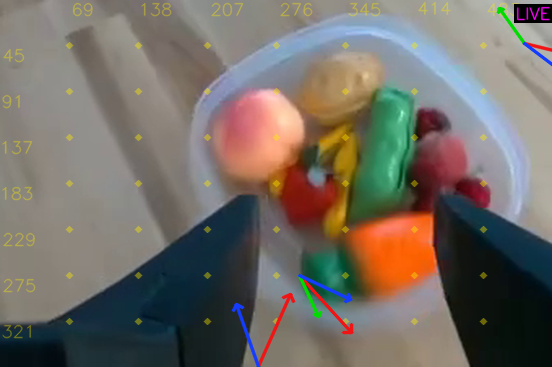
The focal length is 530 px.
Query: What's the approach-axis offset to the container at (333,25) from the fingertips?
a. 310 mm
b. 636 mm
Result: a
